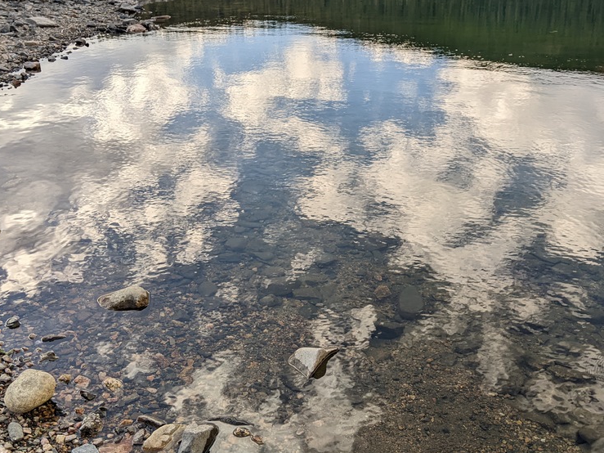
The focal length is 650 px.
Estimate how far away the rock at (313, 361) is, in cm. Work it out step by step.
Edge pixels: (289, 356), (333, 356)
Physical size ≈ 16.6 cm
Size in pixels = 333 − 289 = 44 px
Distance from the camera = focal length × physical size ÷ size in pixels = 650 × 16.6 ÷ 44 = 245.2 cm
